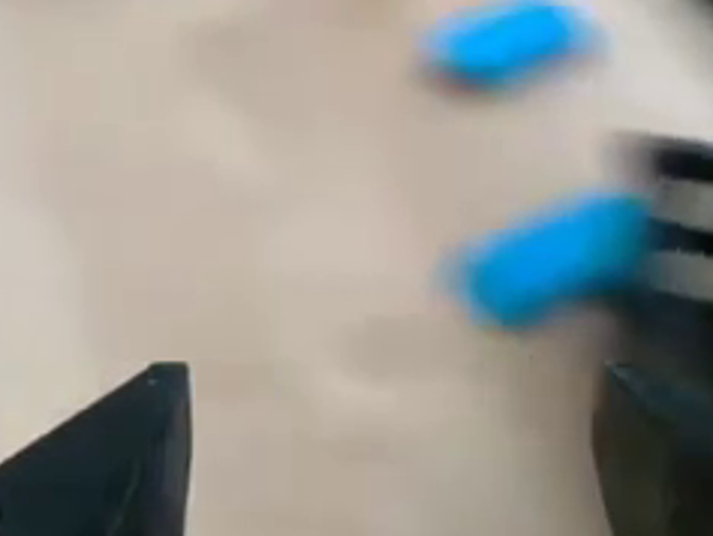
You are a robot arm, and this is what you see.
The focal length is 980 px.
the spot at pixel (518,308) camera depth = 0.263m.
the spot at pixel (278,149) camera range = 0.287m.
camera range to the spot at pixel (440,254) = 0.276m.
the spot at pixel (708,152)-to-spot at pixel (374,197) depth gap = 0.049m.
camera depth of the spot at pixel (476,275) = 0.269m.
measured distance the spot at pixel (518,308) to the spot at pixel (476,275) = 0.015m.
